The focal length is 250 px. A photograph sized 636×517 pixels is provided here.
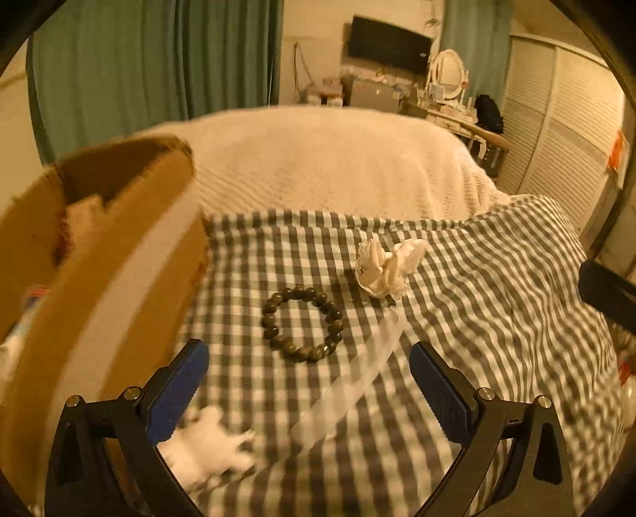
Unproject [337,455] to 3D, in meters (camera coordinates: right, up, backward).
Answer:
(0.019, -0.120, -0.127)

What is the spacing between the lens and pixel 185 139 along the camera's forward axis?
0.359 metres

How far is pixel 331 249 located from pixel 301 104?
1797 mm

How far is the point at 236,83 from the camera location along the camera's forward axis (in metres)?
1.533

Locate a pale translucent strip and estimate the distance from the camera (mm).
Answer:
(350,382), 184 mm

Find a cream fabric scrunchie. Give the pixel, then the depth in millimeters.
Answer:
[388,267], 225 millimeters

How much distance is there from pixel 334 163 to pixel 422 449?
0.358 metres

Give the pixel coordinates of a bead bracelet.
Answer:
(302, 324)

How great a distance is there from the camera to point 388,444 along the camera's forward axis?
0.407 feet

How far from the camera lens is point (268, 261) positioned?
0.251 metres

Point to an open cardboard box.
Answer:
[119, 255]

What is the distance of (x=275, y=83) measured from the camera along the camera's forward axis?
1556mm

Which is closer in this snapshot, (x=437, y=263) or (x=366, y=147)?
(x=437, y=263)

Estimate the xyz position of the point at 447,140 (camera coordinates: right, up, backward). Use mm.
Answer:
(340, 322, -466)

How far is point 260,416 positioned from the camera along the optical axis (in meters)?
0.158

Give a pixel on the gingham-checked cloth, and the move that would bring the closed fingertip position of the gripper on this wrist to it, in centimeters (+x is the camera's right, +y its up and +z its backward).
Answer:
(497, 302), offset (20.4, 0.2, -7.5)

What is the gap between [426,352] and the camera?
0.089 m

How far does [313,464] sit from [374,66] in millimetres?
2285

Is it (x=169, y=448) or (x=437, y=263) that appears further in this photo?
(x=437, y=263)

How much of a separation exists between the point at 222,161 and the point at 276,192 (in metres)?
0.107

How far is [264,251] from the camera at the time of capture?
256 millimetres

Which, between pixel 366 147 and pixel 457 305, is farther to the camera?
pixel 366 147
